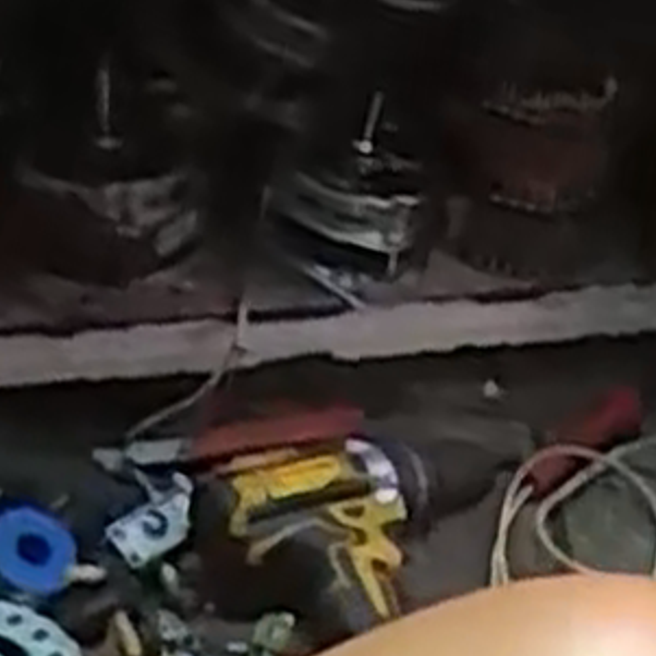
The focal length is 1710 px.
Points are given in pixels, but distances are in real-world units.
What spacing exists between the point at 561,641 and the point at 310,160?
74.1cm

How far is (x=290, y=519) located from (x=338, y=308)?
218 mm

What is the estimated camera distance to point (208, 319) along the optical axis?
1.132m

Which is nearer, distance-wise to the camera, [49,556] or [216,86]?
[49,556]

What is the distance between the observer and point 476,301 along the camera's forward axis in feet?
3.883

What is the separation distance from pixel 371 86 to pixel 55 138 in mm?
228

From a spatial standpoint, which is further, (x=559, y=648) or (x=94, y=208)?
(x=94, y=208)

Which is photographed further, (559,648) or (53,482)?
(53,482)

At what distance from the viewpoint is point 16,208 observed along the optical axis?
3.627ft

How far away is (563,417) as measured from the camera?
1.181 m

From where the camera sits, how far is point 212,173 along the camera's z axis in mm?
1136

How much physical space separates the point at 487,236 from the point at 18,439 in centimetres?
33.8

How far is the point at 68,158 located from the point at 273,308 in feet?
0.573

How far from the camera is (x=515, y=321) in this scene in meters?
1.192

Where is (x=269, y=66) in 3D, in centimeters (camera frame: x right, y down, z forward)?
(-3.8, -16.9, 109.7)

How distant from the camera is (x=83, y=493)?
1.076m

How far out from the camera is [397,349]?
1204 mm

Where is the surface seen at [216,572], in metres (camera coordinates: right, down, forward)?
(-0.065, 0.142, 1.014)

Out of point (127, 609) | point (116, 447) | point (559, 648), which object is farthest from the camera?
point (116, 447)

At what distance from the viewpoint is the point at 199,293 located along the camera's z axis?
3.690 feet

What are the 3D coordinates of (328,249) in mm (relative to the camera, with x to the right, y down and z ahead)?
(0, -51, 1117)

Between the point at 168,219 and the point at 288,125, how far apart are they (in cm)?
9.7

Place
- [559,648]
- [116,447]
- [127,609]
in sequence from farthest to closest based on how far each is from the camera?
[116,447] → [127,609] → [559,648]
